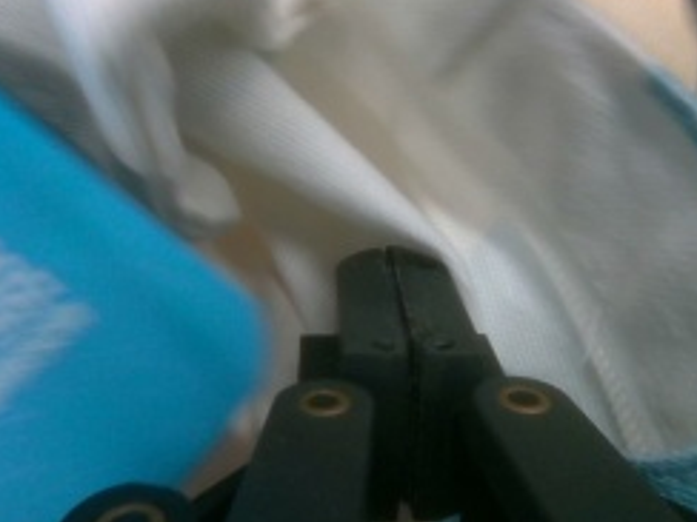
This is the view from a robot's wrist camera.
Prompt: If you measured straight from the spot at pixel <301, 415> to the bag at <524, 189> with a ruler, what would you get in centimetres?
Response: 6.9 cm

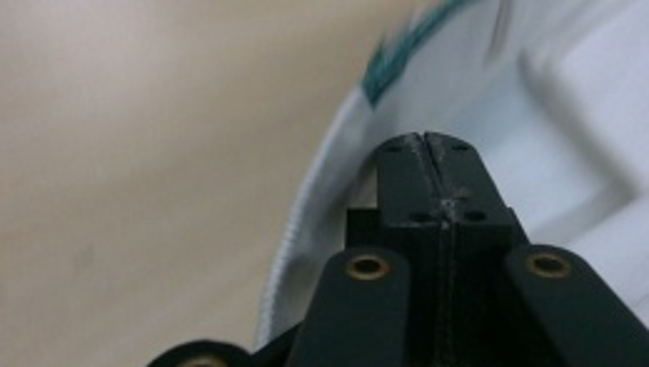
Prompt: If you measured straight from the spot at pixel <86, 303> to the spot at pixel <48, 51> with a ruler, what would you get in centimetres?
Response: 17.4 cm

